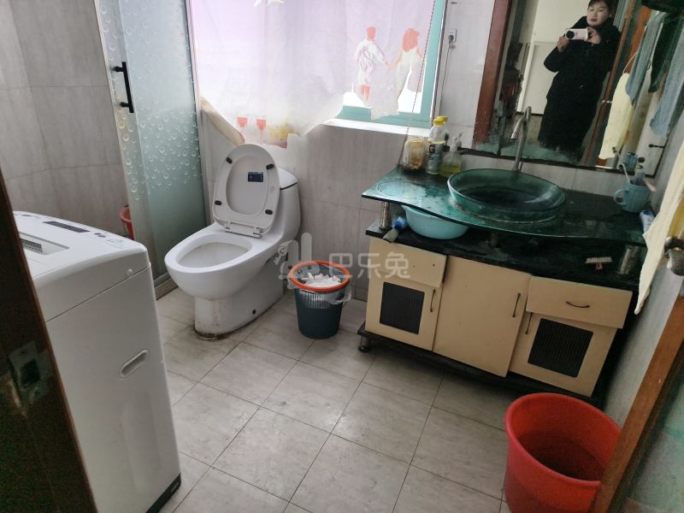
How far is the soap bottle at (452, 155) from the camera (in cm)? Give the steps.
Edge pixels: (459, 136), (447, 177)
Actual size ≈ 18.8 cm
Size in pixels = √((459 − 447)² + (177 − 136)²) = 43 px
Focal length ≈ 450 px
Distance from the camera = focal length × actual size / size in pixels = 450 × 18.8 / 43 = 196.7 cm
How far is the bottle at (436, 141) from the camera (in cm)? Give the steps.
Edge pixels: (443, 115), (429, 173)
Actual size ≈ 26.0 cm
Size in pixels = √((443 − 429)² + (173 − 115)²) = 60 px
Distance from the camera = focal length × actual size / size in pixels = 450 × 26.0 / 60 = 195.0 cm
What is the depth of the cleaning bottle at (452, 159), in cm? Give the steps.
Edge pixels: (459, 136), (447, 177)
Actual size ≈ 18.8 cm
Size in pixels = √((459 − 447)² + (177 − 136)²) = 43 px
Distance from the camera = focal length × actual size / size in pixels = 450 × 18.8 / 43 = 196.7 cm
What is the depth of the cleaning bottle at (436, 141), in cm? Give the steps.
Edge pixels: (443, 115), (429, 173)
Actual size ≈ 25.9 cm
Size in pixels = √((443 − 429)² + (173 − 115)²) = 60 px
Distance from the camera = focal length × actual size / size in pixels = 450 × 25.9 / 60 = 194.2 cm
